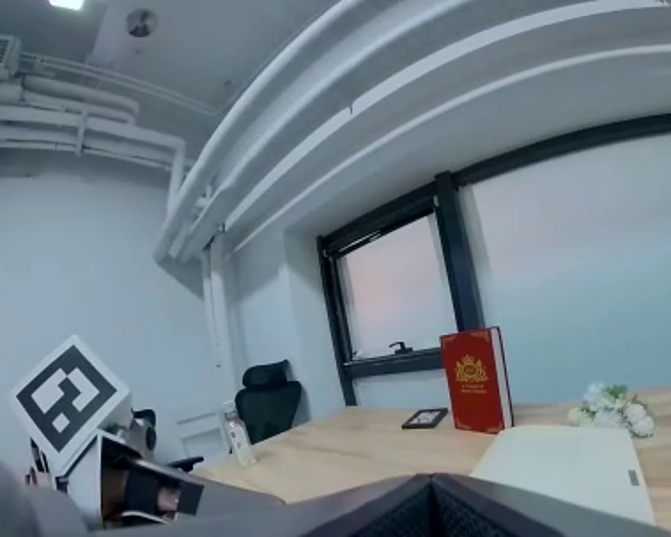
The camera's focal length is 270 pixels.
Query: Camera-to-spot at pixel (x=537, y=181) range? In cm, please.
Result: about 99.7 cm
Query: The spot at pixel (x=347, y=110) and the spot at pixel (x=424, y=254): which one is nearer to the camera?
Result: the spot at pixel (x=347, y=110)
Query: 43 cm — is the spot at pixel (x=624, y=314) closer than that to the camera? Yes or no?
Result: no
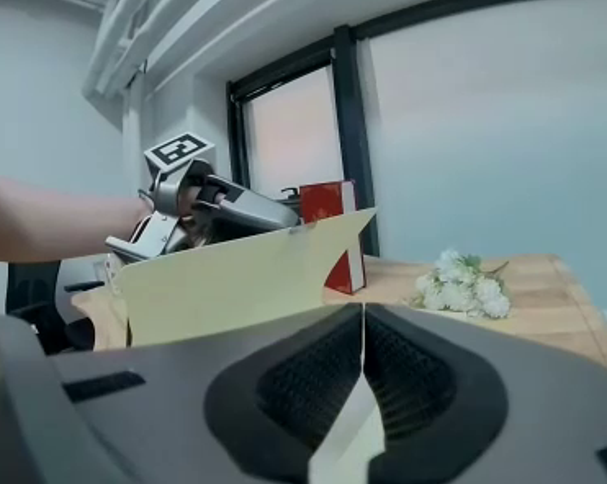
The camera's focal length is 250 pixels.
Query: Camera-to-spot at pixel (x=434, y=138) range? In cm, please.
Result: about 87.8 cm
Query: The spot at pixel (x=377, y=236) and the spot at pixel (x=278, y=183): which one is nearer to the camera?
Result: the spot at pixel (x=377, y=236)
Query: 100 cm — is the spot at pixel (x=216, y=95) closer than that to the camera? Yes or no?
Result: no
